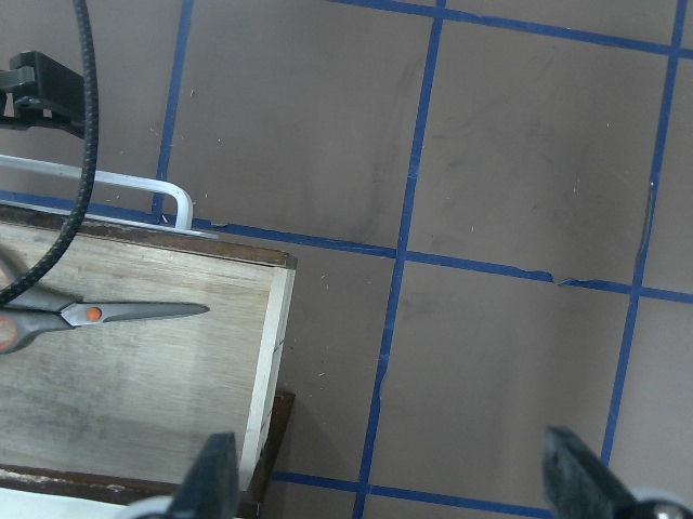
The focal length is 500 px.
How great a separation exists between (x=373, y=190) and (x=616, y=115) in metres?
0.252

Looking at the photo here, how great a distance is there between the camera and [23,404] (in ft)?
1.220

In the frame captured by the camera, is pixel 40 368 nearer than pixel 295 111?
Yes

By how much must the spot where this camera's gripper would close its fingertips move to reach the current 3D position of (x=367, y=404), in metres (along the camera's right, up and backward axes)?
(0.008, -0.087, -0.345)

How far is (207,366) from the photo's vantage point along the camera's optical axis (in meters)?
0.375

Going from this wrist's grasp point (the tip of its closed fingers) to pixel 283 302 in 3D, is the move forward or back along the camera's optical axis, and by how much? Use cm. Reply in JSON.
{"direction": "forward", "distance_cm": 17.5}

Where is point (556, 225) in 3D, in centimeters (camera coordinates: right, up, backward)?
(20.7, 3.6, -50.0)

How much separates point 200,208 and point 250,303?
163 mm

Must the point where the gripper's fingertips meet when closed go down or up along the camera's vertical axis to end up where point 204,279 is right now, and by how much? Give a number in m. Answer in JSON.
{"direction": "up", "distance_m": 0.044}

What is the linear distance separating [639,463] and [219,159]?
0.524 metres

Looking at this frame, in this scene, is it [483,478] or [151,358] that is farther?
[483,478]

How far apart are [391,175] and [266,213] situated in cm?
12.8

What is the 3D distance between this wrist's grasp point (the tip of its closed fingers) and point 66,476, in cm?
23.2

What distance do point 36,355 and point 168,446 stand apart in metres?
0.120

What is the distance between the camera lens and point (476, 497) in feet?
1.674

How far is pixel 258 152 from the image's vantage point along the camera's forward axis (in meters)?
0.494

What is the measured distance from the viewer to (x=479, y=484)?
20.08 inches

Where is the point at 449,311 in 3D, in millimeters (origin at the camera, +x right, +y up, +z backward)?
(102, -51, -502)

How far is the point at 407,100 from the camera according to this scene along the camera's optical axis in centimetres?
49.3

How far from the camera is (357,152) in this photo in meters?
0.495

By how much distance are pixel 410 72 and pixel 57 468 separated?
45.4 centimetres

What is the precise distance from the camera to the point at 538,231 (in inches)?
19.69

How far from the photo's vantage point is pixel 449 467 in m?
0.509

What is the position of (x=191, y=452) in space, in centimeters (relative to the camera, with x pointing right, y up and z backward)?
(-11.7, -14.3, -37.4)

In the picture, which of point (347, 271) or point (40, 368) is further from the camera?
point (347, 271)
